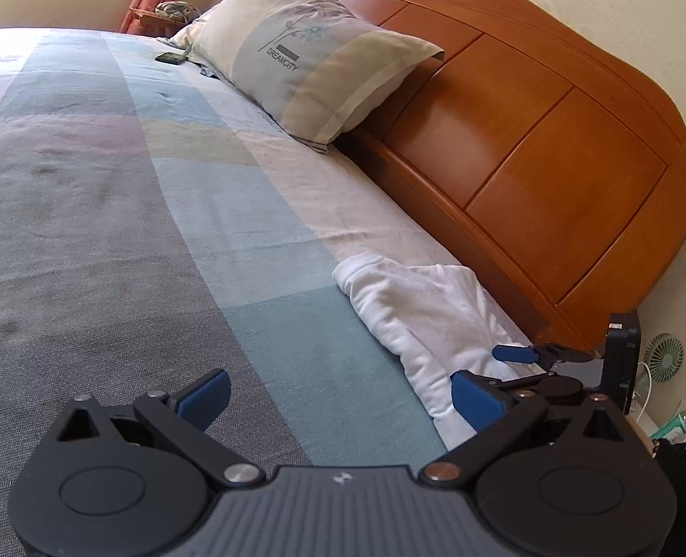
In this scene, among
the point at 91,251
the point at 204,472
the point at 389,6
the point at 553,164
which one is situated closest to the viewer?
the point at 204,472

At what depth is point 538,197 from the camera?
54.8 cm

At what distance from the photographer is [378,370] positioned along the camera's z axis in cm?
29.5

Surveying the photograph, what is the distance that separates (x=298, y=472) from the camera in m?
0.059

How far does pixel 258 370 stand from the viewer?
0.232 meters

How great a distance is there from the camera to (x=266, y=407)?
0.700 feet

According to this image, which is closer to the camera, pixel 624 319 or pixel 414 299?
pixel 624 319

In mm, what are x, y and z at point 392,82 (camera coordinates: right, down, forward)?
(102, -408, 622)

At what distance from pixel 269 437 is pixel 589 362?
303mm

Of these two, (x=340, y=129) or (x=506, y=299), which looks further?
(x=340, y=129)

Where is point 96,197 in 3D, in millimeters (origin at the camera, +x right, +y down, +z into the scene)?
(-232, -79, 254)

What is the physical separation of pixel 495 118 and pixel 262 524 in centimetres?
73.6

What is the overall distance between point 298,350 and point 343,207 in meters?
0.304

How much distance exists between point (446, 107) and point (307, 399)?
2.174 feet

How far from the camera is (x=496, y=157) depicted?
1.943ft

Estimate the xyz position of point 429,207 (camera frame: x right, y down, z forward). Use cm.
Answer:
(17.5, -14.5, 67.0)

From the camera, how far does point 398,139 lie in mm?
713

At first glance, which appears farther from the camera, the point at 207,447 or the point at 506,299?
the point at 506,299

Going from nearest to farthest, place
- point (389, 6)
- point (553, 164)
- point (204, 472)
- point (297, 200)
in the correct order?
point (204, 472) → point (297, 200) → point (553, 164) → point (389, 6)

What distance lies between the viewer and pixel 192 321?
0.752ft

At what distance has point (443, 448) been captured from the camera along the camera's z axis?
26.3 centimetres

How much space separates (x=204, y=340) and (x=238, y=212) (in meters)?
0.183

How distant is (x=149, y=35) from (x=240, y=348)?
1932 mm
